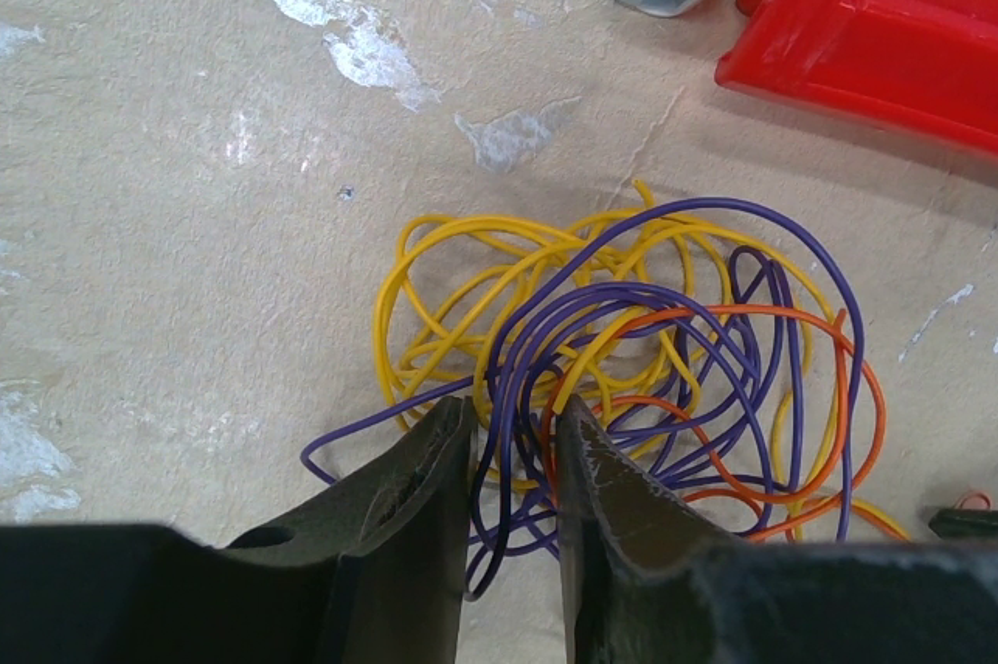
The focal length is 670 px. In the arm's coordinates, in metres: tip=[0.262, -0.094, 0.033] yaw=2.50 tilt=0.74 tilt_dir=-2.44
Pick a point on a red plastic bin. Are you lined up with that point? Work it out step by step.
Red plastic bin: at (992, 34)
Where the gripper would land, going straight down: (513, 410)
Gap right in the image ≈ 0.092 m
Gap up in the image ≈ 0.079 m
Image right, in the arm's axes = (cos(yaw), sin(yaw)) = (cos(2.50), sin(2.50)) = (-0.801, 0.598)
Image up, in the arm's axes = (-sin(yaw), cos(yaw)) = (-0.598, -0.801)
Move = gap right × image right + gap up × image up = 0.092 × (-0.801, 0.598) + 0.079 × (-0.598, -0.801) = (-0.121, -0.008) m
Target = tip + move = (0.262, -0.094) + (-0.121, -0.008) = (0.141, -0.102) m
Distance to move = √((-0.121)² + (-0.008)²) = 0.121 m
Lined up (within 0.02 m)? 0.121 ≥ 0.02, so no
